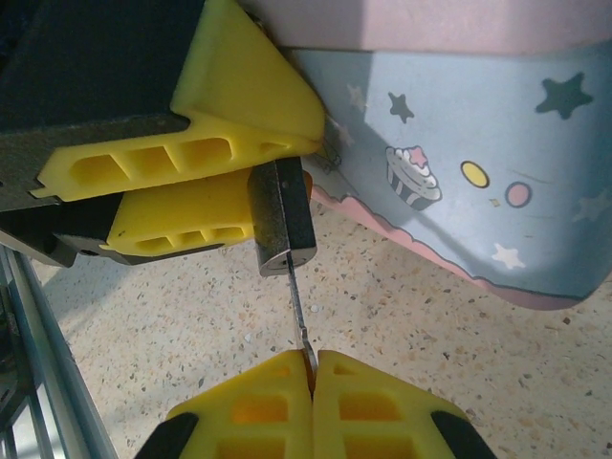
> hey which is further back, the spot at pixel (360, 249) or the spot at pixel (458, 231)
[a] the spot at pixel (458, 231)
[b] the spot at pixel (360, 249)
b
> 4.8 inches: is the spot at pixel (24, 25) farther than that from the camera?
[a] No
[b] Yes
a
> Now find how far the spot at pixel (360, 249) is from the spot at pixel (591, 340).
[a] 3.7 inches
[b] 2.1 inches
a
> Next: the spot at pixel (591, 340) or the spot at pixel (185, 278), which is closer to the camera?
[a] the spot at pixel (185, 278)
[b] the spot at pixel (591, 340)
b
